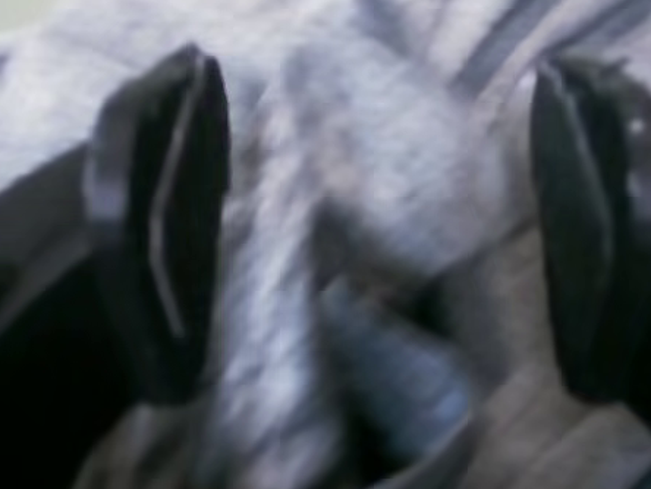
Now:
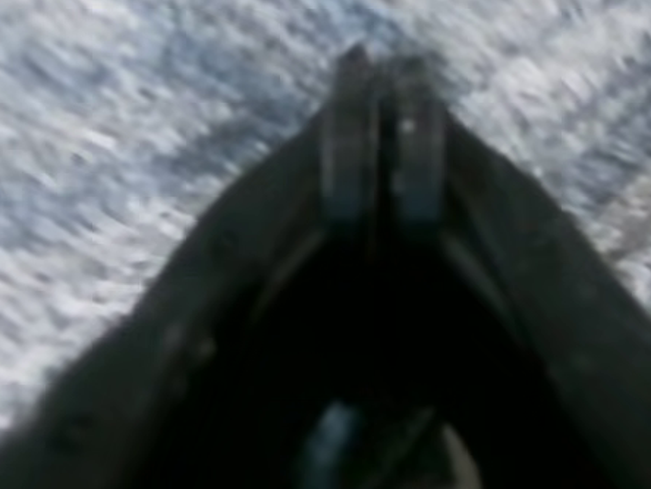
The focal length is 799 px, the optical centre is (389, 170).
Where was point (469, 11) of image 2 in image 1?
out of view
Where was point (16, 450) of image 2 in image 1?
on the gripper
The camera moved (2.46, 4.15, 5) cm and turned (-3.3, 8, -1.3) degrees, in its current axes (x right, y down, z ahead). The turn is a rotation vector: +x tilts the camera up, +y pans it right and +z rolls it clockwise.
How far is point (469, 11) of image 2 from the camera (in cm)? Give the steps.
Same point in image 1: out of view, so can't triangulate
Depth by eye ~ 14.4 cm
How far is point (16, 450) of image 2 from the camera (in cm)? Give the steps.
Same point in image 1: it moves with the camera, so can't triangulate
Depth by eye ~ 6.0 cm
